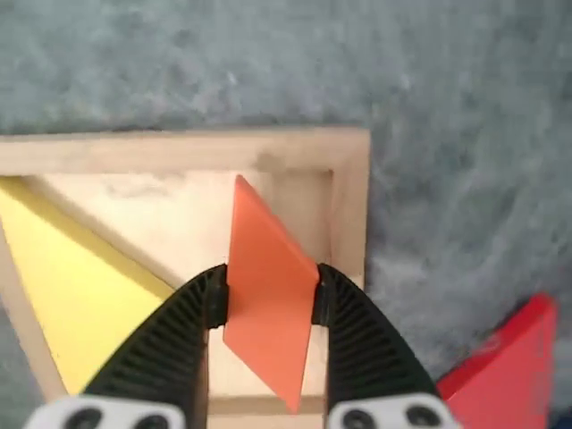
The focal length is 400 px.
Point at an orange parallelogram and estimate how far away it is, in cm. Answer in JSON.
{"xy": [264, 241], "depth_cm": 11.2}
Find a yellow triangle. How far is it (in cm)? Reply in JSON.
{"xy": [80, 286], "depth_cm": 13.2}
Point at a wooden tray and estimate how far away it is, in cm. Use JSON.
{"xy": [351, 232], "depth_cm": 12.5}
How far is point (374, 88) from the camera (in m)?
0.114
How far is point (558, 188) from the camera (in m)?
0.125
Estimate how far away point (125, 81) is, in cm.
11.4
